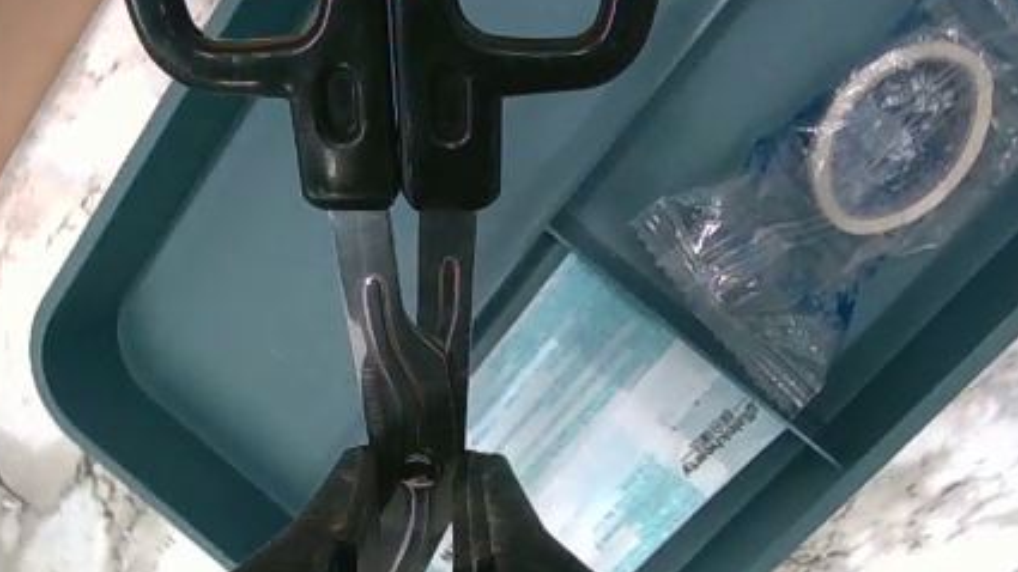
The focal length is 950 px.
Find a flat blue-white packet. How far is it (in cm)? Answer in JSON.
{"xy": [621, 410], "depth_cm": 20.7}
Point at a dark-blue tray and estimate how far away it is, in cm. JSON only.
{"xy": [176, 374], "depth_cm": 23.8}
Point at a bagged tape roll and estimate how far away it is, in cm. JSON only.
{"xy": [897, 135], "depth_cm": 17.8}
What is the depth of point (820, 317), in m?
0.19
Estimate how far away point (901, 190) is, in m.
0.18
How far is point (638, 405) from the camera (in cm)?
20.6
